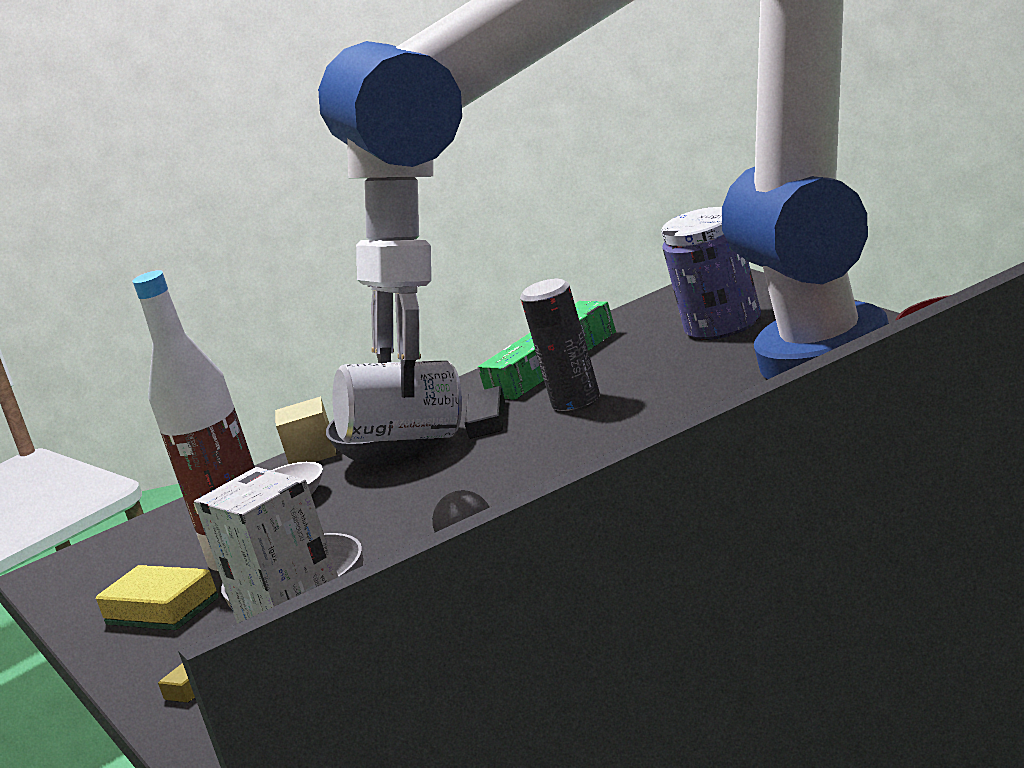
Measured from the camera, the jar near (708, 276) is 2.4 m away.
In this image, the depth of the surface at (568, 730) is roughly 1.6 m.
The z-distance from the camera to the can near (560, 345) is 2.4 m.
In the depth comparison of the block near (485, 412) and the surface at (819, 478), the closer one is the surface at (819, 478).
